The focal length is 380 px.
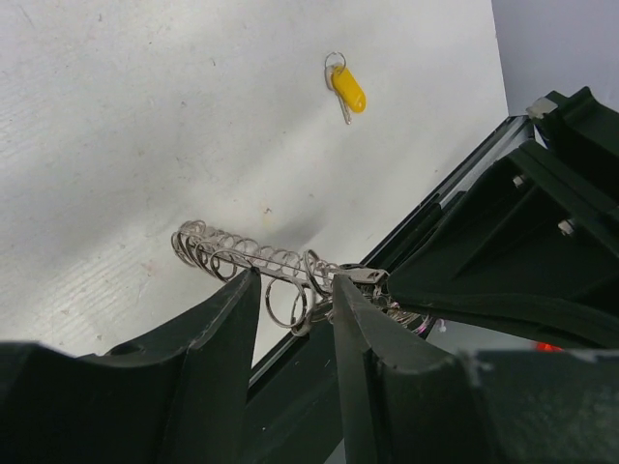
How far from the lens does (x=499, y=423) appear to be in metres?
0.030

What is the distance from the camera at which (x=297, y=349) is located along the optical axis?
0.355 meters

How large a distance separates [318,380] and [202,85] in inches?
11.12

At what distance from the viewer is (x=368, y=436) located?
0.211ft

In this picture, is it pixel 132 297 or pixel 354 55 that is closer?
pixel 132 297

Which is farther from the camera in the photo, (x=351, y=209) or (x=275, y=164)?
(x=351, y=209)

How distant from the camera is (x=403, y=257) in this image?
0.424 m

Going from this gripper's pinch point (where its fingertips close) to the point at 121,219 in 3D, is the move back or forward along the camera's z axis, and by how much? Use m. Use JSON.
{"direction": "forward", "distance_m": 0.091}

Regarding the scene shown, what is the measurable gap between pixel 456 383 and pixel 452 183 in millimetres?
488

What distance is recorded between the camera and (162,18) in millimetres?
240

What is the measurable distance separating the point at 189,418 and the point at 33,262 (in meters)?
0.202

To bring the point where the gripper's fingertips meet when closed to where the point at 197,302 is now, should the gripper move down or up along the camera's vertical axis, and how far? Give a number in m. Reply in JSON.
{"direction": "down", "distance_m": 0.032}

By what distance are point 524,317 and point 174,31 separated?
0.256 meters

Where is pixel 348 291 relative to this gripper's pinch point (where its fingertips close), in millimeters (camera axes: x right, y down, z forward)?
(18, 0, -31)

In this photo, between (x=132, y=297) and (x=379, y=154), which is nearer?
(x=132, y=297)

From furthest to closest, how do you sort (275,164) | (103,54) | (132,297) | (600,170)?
(275,164) → (132,297) → (103,54) → (600,170)

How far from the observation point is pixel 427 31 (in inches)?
16.03

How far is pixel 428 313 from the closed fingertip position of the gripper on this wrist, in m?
0.064

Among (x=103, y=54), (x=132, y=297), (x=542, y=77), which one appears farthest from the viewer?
(x=542, y=77)

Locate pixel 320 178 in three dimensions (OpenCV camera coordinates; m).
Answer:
(0.012, -0.052, 0.340)

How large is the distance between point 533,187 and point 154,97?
222mm

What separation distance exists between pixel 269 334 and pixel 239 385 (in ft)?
0.733

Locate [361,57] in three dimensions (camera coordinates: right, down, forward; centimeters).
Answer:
(5.0, -16.6, 35.2)

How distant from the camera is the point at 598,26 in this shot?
46.5 centimetres

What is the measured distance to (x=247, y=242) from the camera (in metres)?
0.298

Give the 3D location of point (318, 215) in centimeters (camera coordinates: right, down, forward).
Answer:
(1.0, -1.9, 34.5)

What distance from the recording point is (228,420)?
97mm
